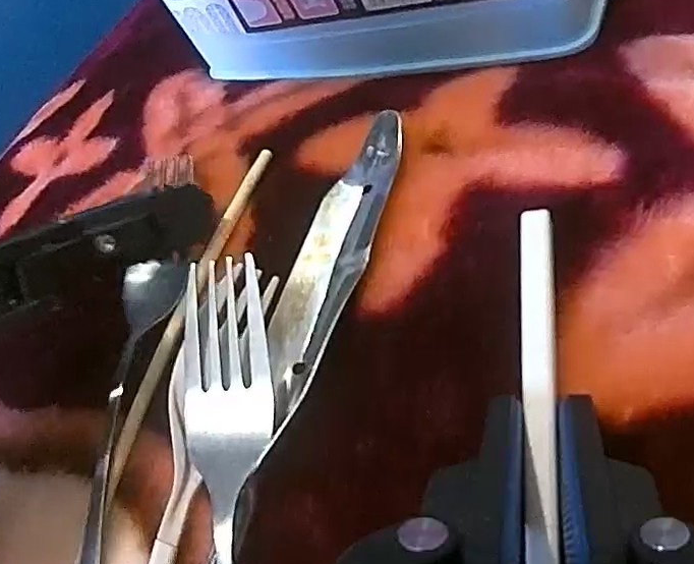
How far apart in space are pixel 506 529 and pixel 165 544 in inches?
4.10

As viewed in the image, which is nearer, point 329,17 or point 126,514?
point 126,514

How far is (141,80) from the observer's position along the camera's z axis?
0.33 m

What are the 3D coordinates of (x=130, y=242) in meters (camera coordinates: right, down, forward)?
(-0.065, -0.011, 0.177)

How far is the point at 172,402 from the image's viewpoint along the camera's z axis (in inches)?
6.43

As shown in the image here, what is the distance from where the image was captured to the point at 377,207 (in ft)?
0.57

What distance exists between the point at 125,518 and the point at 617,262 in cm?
14.9

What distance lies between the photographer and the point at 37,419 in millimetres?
205

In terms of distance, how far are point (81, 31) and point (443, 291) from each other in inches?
26.28

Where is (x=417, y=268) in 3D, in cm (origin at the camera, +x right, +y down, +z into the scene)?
(1.8, -0.4, 16.0)

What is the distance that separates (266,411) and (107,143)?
207 millimetres

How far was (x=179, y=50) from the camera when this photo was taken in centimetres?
33.7

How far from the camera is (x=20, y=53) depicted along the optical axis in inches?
24.35

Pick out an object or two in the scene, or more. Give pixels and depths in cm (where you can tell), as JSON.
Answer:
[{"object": "grey spoon", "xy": [535, 303], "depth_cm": 12.7}, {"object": "fork", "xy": [224, 364], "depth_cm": 16.0}, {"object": "chopstick", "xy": [216, 243]}, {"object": "flat metal utensil", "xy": [337, 251], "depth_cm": 16.9}]

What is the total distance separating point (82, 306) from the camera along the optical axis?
226 millimetres

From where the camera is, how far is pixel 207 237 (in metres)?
0.20

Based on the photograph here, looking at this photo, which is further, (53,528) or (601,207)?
(53,528)

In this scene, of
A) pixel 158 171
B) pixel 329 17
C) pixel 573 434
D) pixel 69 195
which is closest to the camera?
pixel 573 434
